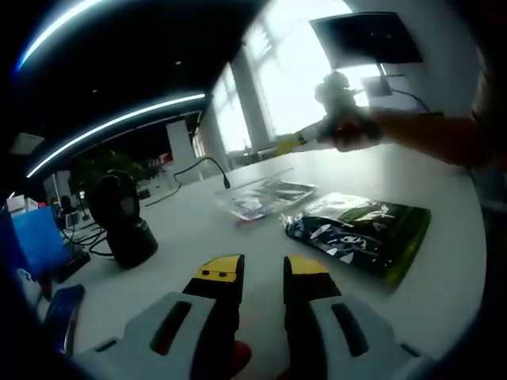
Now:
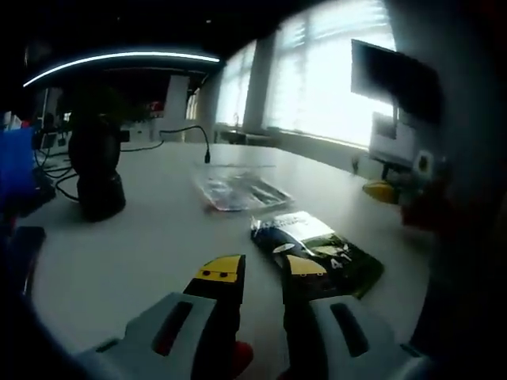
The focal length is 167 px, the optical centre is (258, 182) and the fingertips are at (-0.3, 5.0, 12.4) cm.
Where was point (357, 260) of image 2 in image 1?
[401, 215]
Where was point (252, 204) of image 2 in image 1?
[278, 206]
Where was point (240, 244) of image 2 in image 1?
[276, 241]
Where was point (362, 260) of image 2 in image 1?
[406, 213]
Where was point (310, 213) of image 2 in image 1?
[339, 192]
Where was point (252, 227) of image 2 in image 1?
[284, 224]
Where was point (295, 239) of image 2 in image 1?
[331, 219]
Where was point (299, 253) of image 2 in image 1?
[337, 230]
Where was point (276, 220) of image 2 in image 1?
[307, 210]
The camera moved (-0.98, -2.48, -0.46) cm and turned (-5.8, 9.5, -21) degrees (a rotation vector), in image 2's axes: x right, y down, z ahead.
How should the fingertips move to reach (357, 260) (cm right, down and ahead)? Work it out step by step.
In image 1: (401, 215)
Lens distortion: large, but it mostly cancels out here
Without the rotation = (401, 215) rotated by (5.8, -9.5, 21) degrees = (341, 233)
Disparity in y = 233 - 260 = -27 px
Pixels from centre = 233 - 182 = 51 px
Depth = (focal length * move down - pixels from centre * move ahead) / disparity = (167 * (-2.48) - 51 * (-0.46)) / (-27) = (-414.16 - (-23.46)) / (-27) = -390.7 / (-27) = 14.5 cm
Right of the camera ≈ 10.9 cm
Down from the camera ≈ 8.6 cm
From the fingertips = (right, down, depth) - fingertips = (10.9, 8.6, 14.5) - (-0.3, 5.0, 12.4) = (11.2, 3.6, 2.1) cm
Is that point where the fingertips would close? no
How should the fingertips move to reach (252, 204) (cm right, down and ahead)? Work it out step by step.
In image 1: (278, 206)
Lens distortion: small
Without the rotation = (278, 206) rotated by (5.8, -9.5, 21) degrees = (244, 190)
Disparity in y = 190 - 204 = -14 px
Pixels from centre = 190 - 182 = 8 px
Depth = (focal length * move down - pixels from centre * move ahead) / disparity = (167 * (-2.48) - 8 * (-0.46)) / (-14) = (-414.16 - (-3.68)) / (-14) = -410.48 / (-14) = 29.3 cm
Right of the camera = (x - centre x) * depth / focal length = (252 - 258) * 29.3 / 167 = -1.1 cm
Down from the camera = (y - centre y) * depth / focal length = (204 - 182) * 29.3 / 167 = 3.9 cm
From the fingertips = (right, down, depth) - fingertips = (-1.1, 3.9, 29.3) - (-0.3, 5.0, 12.4) = (-0.8, -1.1, 16.9) cm
Is that point where the fingertips would close? no
